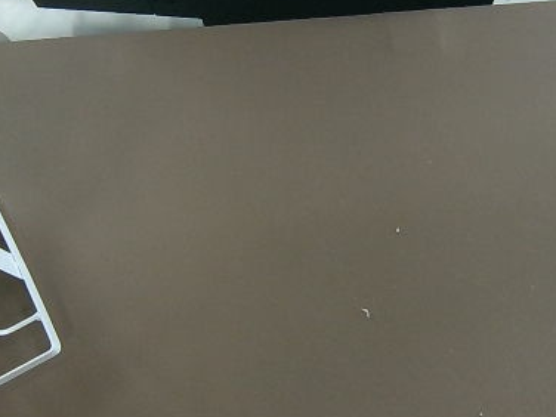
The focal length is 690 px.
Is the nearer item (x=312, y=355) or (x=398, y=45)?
(x=312, y=355)

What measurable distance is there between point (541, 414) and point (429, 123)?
0.721 feet

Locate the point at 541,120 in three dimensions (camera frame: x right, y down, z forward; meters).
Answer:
(0.199, -0.066, 0.506)

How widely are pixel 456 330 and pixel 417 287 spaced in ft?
0.128

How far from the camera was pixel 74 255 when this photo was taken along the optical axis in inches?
19.52

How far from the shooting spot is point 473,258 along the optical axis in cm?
48.0

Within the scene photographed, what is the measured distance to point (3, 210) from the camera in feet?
1.666

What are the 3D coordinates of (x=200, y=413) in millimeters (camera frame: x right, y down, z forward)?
(-51, 136, 460)

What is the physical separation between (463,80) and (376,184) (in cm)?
10.8

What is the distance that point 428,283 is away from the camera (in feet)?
1.563

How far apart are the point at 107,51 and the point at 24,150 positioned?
98 mm

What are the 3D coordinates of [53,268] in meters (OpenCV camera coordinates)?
(-0.156, 0.042, 0.494)

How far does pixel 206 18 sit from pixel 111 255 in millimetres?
242

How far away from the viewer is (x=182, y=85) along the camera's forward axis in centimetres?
52.9

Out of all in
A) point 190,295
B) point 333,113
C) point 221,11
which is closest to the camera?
point 190,295

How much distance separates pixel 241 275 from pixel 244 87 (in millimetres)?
145

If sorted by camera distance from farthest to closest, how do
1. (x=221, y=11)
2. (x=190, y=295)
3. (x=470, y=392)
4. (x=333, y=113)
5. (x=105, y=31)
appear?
(x=105, y=31) > (x=221, y=11) > (x=333, y=113) > (x=190, y=295) > (x=470, y=392)

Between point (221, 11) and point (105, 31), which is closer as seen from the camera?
point (221, 11)

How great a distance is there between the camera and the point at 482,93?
0.515 meters

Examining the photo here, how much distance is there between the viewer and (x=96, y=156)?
0.516 metres

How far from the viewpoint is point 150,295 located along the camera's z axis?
1.590 feet

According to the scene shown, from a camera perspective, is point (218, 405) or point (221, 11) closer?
point (218, 405)

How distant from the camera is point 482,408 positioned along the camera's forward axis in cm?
45.1
